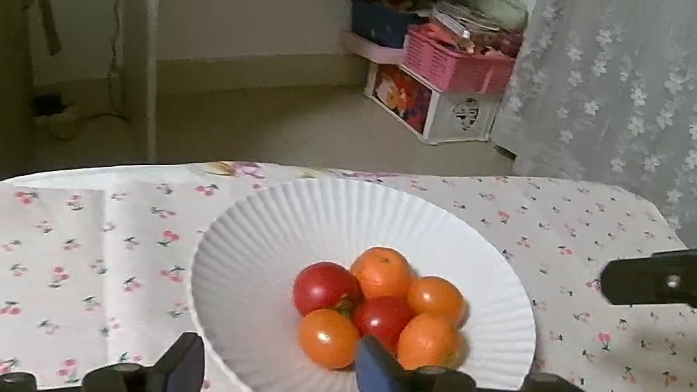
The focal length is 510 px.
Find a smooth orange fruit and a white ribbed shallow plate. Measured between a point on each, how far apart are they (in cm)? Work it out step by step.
Smooth orange fruit: at (384, 275), depth ≈ 30.4 cm
White ribbed shallow plate: at (247, 259), depth ≈ 31.6 cm
Gap in the image plane ≈ 8.4 cm
Depth gap = 31.6 - 30.4 = 1.2 cm
Distance = √(gap in the image plane² + depth gap²) = √(8.4² + 1.2²) = 8.5 cm
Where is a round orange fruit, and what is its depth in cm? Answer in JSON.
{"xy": [433, 297], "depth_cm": 28.8}
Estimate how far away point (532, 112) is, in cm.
106.2
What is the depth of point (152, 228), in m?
0.36
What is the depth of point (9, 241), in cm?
34.0
